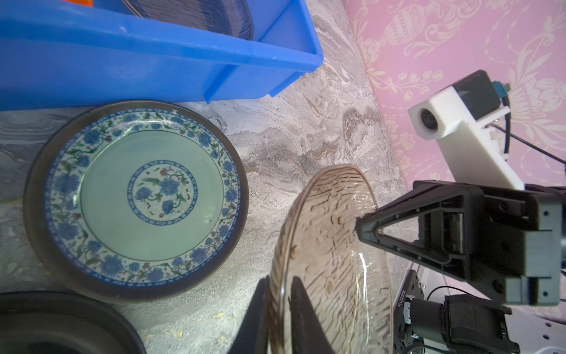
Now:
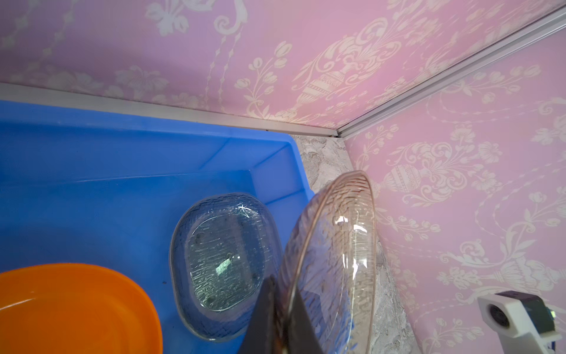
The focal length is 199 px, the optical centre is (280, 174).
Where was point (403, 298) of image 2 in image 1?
[399, 163]
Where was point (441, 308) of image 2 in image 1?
[436, 162]
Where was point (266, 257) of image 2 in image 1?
[232, 24]
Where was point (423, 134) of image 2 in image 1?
out of view
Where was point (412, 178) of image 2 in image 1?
[416, 21]
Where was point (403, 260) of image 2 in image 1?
[401, 123]
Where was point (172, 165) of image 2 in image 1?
out of view
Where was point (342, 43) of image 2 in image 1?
out of view
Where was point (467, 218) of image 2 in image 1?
[476, 51]
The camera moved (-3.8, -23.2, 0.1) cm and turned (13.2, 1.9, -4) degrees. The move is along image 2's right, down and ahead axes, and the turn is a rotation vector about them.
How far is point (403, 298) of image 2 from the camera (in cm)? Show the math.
Match in image 1: (399, 163)
Lens distortion: small, but non-square pixels can throw off triangulation
Depth by eye: about 63.7 cm
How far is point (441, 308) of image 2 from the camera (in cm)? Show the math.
Match in image 1: (436, 162)
Lens distortion: small, but non-square pixels can throw off triangulation
Depth by eye: about 57.4 cm
